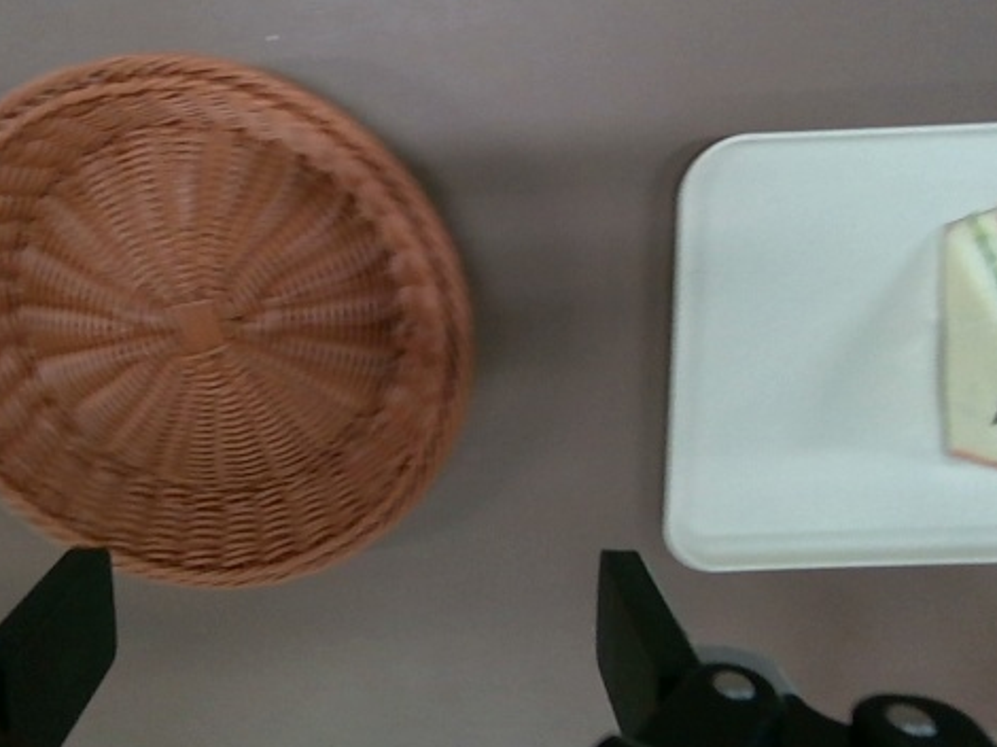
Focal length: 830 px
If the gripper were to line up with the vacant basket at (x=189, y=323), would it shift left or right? Left
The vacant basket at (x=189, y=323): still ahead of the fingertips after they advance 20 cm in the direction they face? Yes
